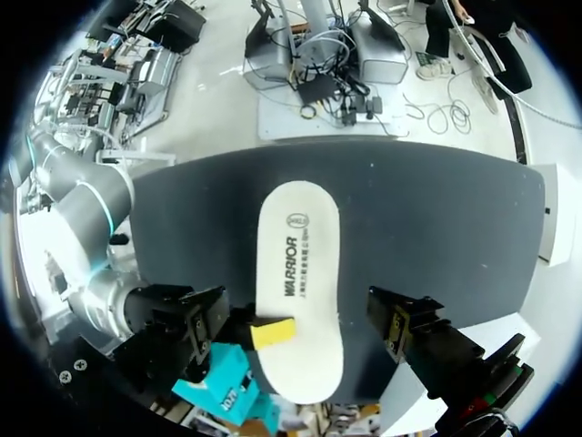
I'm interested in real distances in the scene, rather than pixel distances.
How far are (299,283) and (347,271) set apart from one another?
175 mm

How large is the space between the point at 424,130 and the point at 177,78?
199.0 centimetres

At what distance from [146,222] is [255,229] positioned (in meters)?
0.359

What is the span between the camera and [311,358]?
0.154 meters

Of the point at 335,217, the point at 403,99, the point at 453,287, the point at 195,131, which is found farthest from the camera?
the point at 195,131

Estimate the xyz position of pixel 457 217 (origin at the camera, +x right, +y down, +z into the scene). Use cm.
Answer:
(27.2, -1.1, 23.9)

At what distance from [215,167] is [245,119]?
90.8 centimetres

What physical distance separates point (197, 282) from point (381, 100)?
1039 millimetres

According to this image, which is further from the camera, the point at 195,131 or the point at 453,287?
the point at 195,131

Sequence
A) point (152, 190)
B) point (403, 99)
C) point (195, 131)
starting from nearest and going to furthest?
point (152, 190) < point (403, 99) < point (195, 131)

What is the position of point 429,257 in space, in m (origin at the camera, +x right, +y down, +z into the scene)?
(0.224, 0.056, 0.264)

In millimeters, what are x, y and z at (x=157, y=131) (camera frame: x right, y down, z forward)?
(-1245, -827, 1247)

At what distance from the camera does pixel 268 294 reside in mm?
155

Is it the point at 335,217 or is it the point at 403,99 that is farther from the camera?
the point at 403,99

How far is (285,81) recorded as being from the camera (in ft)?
2.627

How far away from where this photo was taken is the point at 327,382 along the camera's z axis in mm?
155

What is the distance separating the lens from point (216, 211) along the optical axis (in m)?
0.347

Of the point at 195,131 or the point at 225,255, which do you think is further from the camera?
the point at 195,131

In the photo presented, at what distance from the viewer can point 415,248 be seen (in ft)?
0.883

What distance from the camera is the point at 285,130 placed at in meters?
0.929

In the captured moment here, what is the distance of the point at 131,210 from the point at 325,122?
922 millimetres

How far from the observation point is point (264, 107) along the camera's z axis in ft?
3.058

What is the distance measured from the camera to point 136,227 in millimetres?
442
